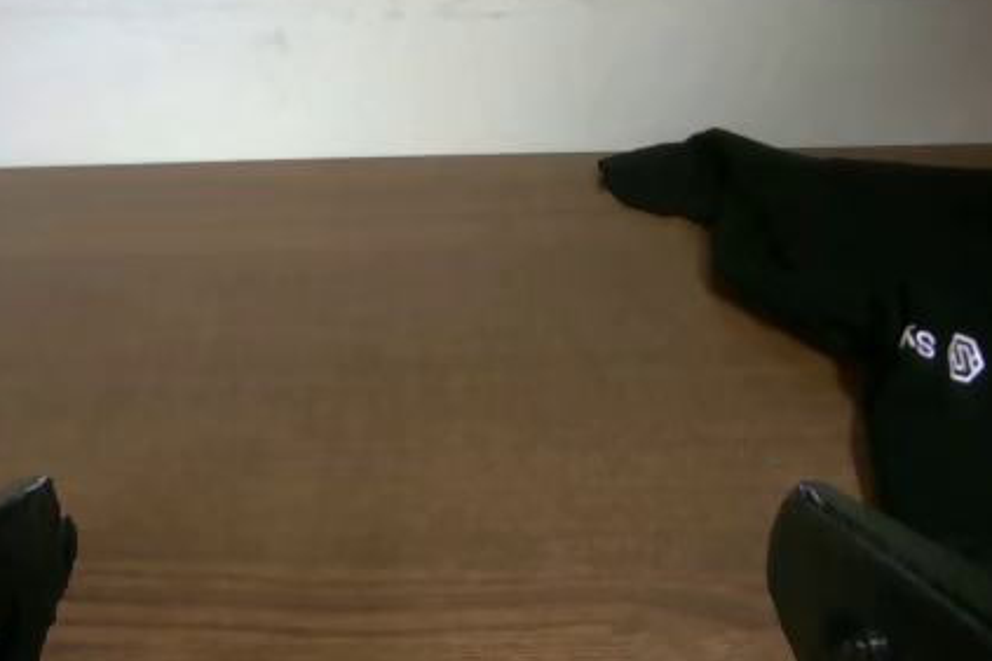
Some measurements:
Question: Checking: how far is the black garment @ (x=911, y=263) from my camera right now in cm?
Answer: 42.0 cm

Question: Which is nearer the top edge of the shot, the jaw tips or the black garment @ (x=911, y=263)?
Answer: the black garment @ (x=911, y=263)

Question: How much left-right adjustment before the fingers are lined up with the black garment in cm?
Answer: right by 27.2 cm

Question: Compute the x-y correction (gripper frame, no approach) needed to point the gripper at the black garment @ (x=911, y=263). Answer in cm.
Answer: right by 27.2 cm and down by 11.6 cm

